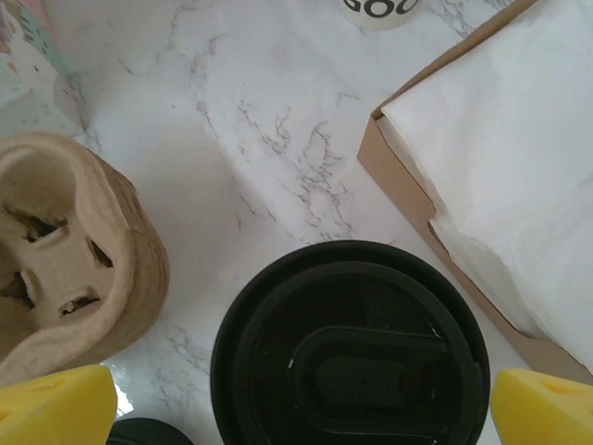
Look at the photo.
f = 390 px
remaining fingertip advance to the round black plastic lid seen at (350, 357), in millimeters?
23 millimeters

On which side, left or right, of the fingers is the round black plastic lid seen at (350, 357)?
Right

